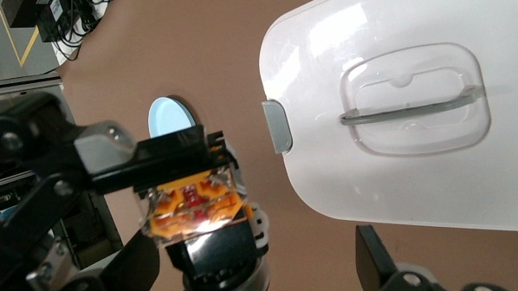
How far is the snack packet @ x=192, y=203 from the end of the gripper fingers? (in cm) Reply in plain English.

The distance from the fingertips to the snack packet @ x=192, y=203 is 7.7 centimetres.

